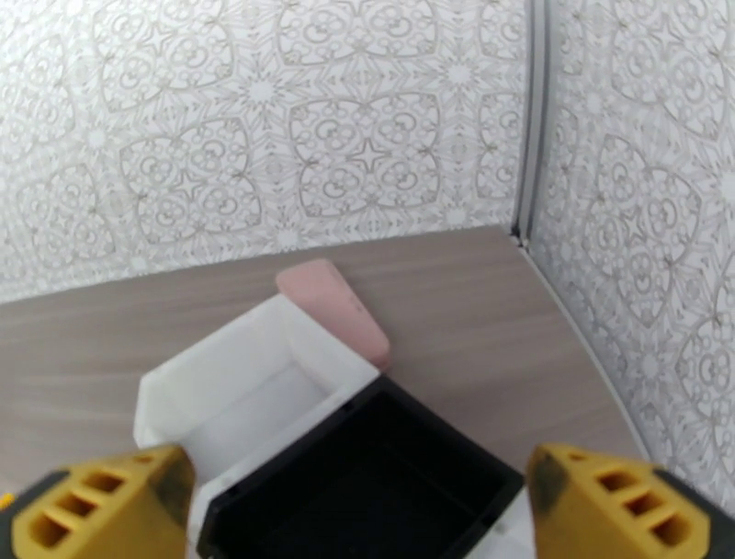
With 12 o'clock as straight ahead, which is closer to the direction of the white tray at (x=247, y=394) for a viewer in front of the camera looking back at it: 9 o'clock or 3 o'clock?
3 o'clock

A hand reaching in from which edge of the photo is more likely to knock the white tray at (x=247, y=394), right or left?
left

